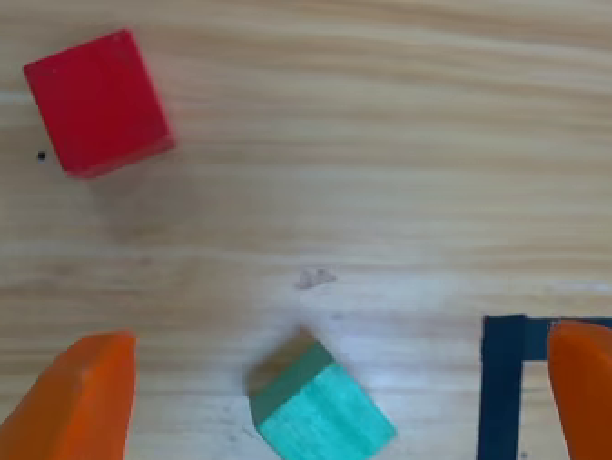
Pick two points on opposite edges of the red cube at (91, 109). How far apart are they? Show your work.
True size ~ 4.0 cm
Endpoints: (47, 127), (153, 85)
Size in the image = sqrt((153 - 47)**2 + (127 - 85)**2) = 114 px
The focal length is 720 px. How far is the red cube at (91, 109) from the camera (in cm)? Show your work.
Depth = focal length * true size / size in the image = 720 * 4.0 / 114 = 25.3 cm
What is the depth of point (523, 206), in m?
0.313
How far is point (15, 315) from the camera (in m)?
0.295
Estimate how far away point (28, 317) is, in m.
0.295
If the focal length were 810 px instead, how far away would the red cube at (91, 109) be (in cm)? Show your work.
Depth = focal length * true size / size in the image = 810 * 4.0 / 114 = 28.4 cm
